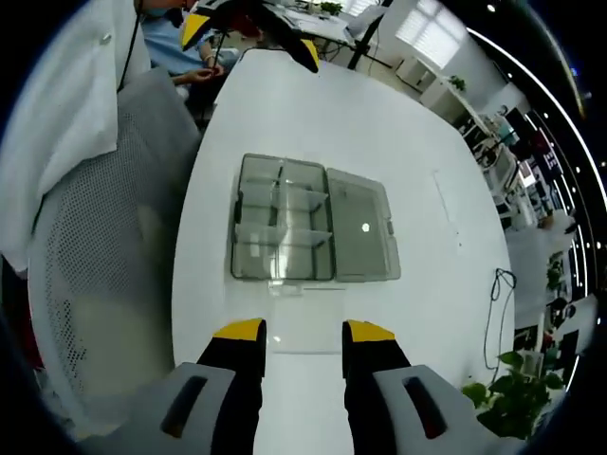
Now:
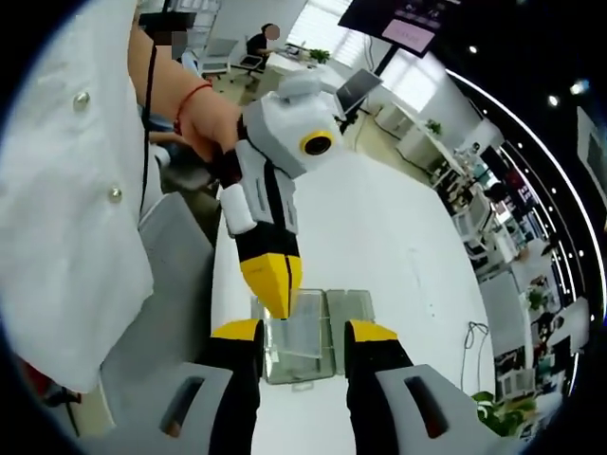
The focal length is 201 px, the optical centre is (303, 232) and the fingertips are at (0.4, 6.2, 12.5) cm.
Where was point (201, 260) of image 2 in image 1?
[186, 142]
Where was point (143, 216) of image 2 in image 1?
[125, 84]
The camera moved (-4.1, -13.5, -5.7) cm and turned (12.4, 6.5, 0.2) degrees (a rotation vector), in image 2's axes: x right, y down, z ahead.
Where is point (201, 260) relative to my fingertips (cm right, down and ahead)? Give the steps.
Match in image 1: (186, 142)
Lens distortion: too large to triangulate
Depth by eye ≈ 31.4 cm
Right of the camera ≈ -17.7 cm
Down from the camera ≈ 4.8 cm
From the fingertips = (right, down, depth) - fingertips = (-17.7, 4.8, 31.4) - (0.4, 6.2, 12.5) = (-18.1, -1.4, 18.9) cm
Between the fingers? no
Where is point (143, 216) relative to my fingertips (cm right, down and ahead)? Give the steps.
Match in image 1: (125, 84)
Lens distortion: too large to triangulate
Depth by eye ≈ 18.3 cm
Right of the camera ≈ -19.1 cm
Down from the camera ≈ -1.9 cm
From the fingertips = (right, down, depth) - fingertips = (-19.1, -1.9, 18.3) - (0.4, 6.2, 12.5) = (-19.5, -8.1, 5.8) cm
Between the fingers? no
